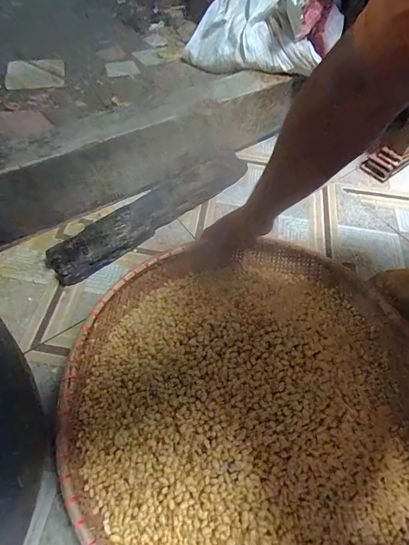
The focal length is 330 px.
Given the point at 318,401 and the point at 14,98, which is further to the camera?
the point at 14,98

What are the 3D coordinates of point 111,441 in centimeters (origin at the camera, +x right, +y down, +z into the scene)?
(-12.1, 22.1, 43.6)

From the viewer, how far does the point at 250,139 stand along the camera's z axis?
2.889 ft

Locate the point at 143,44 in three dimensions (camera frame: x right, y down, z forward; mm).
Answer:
(-175, -652, 956)

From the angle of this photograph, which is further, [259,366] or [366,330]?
[366,330]

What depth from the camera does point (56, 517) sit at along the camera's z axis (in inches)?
17.56

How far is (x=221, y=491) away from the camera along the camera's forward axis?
0.376m

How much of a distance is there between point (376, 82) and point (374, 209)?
498mm

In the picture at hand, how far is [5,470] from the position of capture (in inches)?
17.49

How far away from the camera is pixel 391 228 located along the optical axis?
2.521 ft

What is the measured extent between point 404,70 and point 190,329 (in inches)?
15.41

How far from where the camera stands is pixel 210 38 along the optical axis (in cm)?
85.3

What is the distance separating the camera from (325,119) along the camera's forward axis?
38.6 cm

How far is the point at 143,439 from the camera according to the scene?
0.418 meters

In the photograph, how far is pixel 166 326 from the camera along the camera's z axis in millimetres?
499

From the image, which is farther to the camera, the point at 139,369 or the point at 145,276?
the point at 145,276

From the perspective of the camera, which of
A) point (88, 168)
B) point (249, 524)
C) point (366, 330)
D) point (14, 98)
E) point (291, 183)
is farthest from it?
point (14, 98)

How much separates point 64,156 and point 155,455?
0.521 metres

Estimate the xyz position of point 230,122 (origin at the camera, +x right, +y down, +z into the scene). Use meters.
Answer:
(0.062, -0.358, 0.800)

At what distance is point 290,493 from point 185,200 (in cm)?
56.3

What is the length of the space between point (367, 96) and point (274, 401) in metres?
0.362

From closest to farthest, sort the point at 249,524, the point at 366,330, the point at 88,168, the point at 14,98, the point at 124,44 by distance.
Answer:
the point at 249,524 → the point at 366,330 → the point at 88,168 → the point at 14,98 → the point at 124,44

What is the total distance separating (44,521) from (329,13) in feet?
3.661
